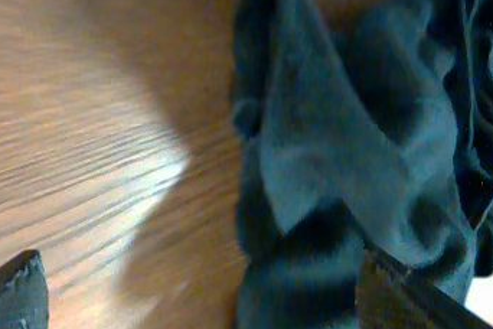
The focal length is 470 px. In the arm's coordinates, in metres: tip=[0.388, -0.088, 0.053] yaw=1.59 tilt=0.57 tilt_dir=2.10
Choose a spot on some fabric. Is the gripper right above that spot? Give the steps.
Fabric: pixel (483, 137)
Where the gripper would land: (103, 178)
Gap right in the picture ≈ 0.156 m
Gap up in the picture ≈ 0.002 m
Picture right, in the arm's axes = (cos(yaw), sin(yaw)) = (cos(1.59), sin(1.59)) = (-0.019, 1.000)
Picture up, in the arm's axes = (-sin(yaw), cos(yaw)) = (-1.000, -0.019)
Move = gap right * picture right + gap up * picture up = 0.156 * (-0.019, 1.000) + 0.002 * (-1.000, -0.019) = (-0.005, 0.156) m
Goal = tip + move = (0.388, -0.088) + (-0.005, 0.156) = (0.383, 0.068) m
Length of the move = sqrt((-0.005)^2 + 0.156^2) = 0.156 m
Lined up (within 0.02 m)? 0.156 >= 0.02, so no
